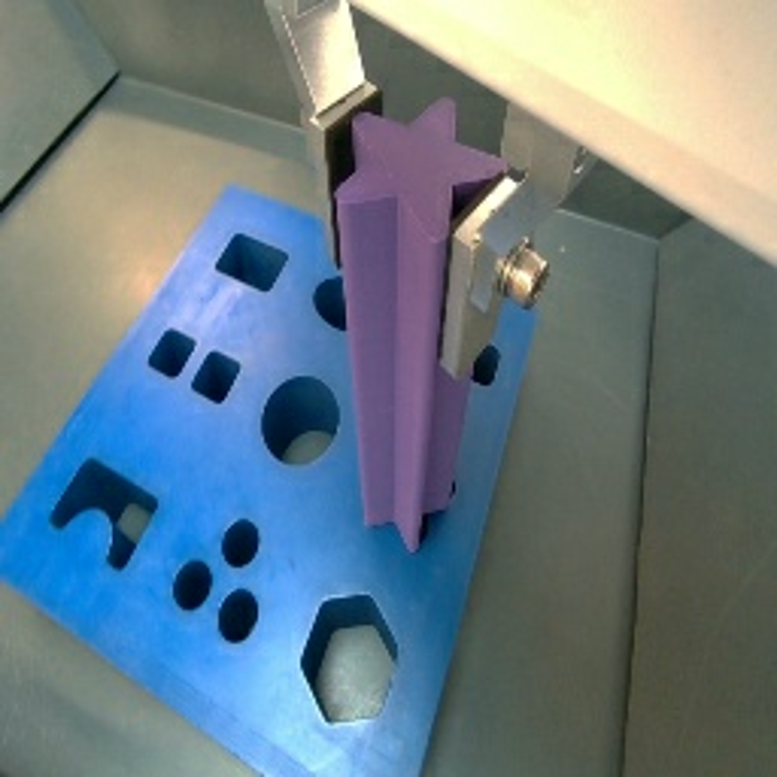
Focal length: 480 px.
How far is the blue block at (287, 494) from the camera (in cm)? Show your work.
Real size ≈ 22.6 cm
Opposite edges: (84, 402), (468, 576)
Apparent size = √((468 - 84)² + (576 - 402)²) = 422 px
Distance = focal length · real size / apparent size = 480 · 22.6 / 422 = 25.7 cm
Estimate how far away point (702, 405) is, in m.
0.279
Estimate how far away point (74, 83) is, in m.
0.462
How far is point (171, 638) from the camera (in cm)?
21.8
